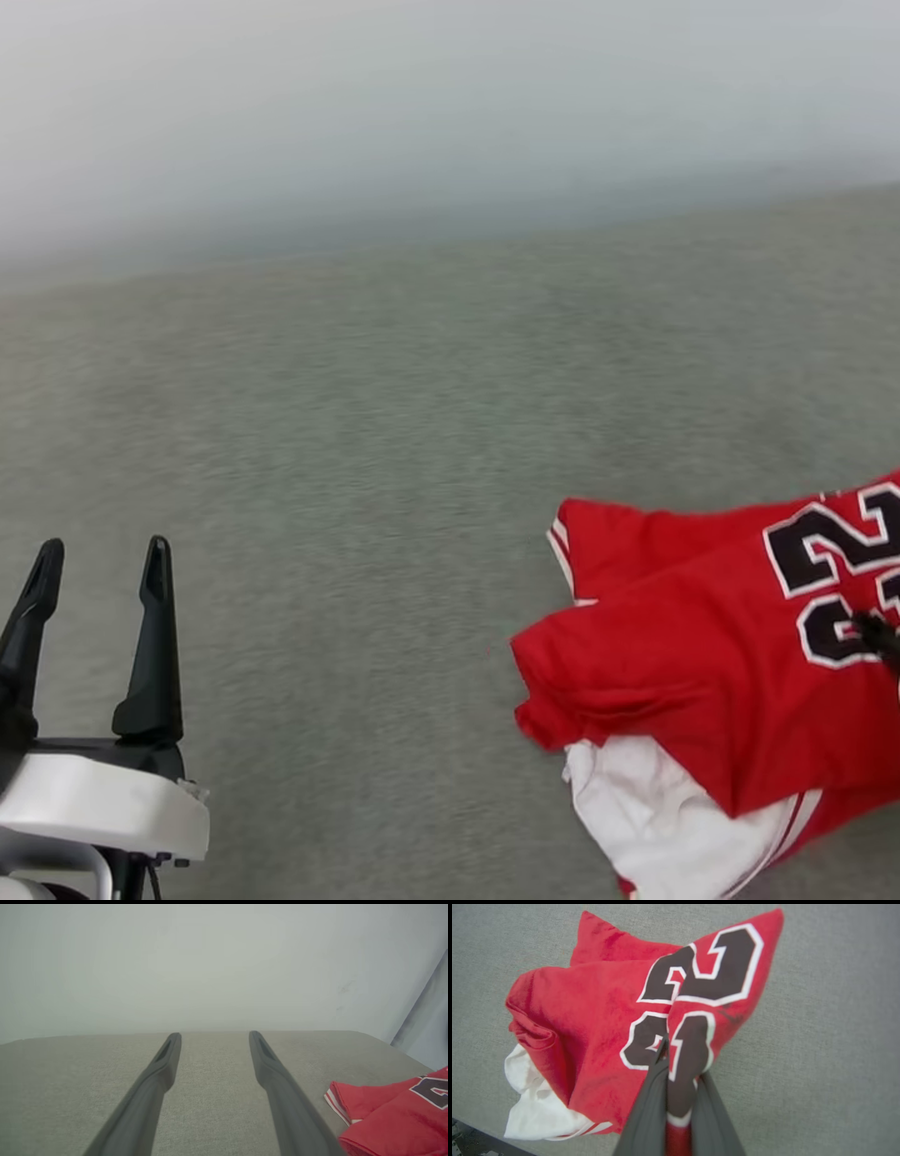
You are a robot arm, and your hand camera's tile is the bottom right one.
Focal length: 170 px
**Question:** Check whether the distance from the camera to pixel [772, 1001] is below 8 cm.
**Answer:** no

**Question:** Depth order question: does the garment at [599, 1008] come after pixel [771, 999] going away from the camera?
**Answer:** no

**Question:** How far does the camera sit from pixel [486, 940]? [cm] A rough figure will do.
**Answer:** That's 21 cm.

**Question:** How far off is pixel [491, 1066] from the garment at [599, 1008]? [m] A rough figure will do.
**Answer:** Approximately 0.16 m.

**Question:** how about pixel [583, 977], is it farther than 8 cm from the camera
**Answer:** yes

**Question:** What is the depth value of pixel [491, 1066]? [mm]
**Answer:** Somewhere near 176 mm.

